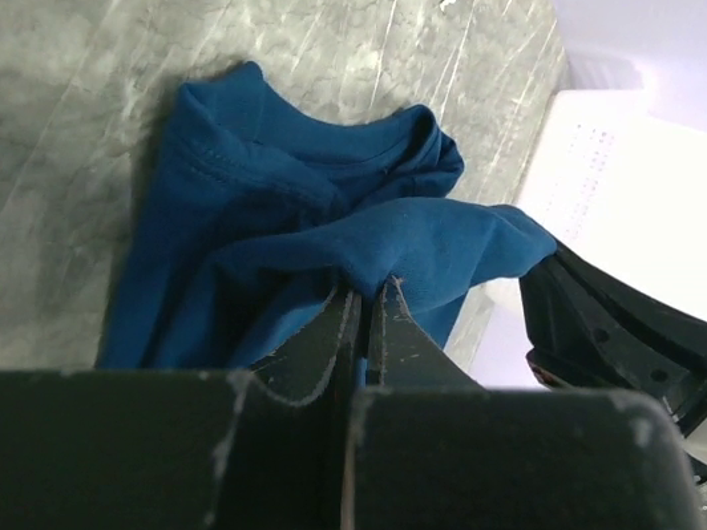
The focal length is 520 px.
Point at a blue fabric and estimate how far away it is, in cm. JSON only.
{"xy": [273, 205], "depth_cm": 18.8}
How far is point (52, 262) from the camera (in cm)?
13.2
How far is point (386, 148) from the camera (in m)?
0.254
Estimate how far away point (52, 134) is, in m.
0.120
